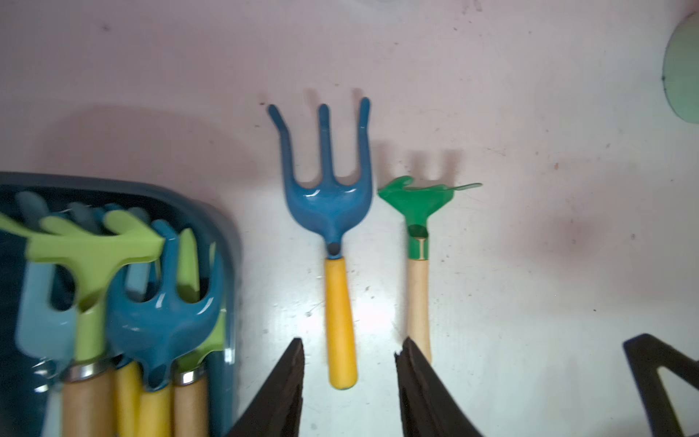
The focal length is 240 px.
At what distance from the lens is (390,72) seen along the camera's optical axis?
0.674 feet

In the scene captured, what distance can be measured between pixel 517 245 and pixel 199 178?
0.292m

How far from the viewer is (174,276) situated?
17.6cm

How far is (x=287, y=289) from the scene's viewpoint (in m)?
0.208

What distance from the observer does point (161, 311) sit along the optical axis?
0.173m

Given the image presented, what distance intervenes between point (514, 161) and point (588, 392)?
0.874 feet

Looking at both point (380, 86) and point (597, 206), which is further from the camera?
point (597, 206)

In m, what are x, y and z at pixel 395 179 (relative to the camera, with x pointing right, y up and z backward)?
(0.040, 0.029, -0.211)

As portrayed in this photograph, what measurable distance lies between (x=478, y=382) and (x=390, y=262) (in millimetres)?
156

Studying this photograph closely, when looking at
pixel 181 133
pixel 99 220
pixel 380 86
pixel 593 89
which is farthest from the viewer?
pixel 593 89

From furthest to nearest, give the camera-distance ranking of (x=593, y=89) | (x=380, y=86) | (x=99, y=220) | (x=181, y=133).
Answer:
(x=593, y=89) > (x=380, y=86) > (x=181, y=133) > (x=99, y=220)

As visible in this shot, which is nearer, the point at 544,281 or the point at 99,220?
the point at 99,220

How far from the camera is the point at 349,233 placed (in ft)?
0.695

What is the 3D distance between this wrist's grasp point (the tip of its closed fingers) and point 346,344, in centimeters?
11.5

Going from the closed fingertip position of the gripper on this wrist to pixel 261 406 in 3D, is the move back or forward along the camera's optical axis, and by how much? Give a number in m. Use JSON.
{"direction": "back", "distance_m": 0.033}

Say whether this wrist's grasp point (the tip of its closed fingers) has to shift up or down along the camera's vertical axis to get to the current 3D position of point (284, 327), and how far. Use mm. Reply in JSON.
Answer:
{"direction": "down", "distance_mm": 40}

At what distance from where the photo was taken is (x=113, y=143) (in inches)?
6.94

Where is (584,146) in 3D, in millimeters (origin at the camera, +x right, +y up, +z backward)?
(236, 65, -245)

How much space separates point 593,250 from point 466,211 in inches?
6.15

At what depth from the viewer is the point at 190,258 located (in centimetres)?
18.1

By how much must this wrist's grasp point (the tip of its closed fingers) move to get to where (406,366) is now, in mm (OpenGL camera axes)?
(19, 3, 13)

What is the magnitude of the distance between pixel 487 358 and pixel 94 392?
1.044 feet

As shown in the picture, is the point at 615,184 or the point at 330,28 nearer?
the point at 330,28

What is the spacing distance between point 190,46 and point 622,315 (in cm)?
48.9

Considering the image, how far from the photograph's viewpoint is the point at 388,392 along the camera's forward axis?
0.233 metres

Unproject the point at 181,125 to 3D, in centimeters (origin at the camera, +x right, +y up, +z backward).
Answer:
(-12.6, 6.3, -18.3)

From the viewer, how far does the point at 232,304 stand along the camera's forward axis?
0.569 ft
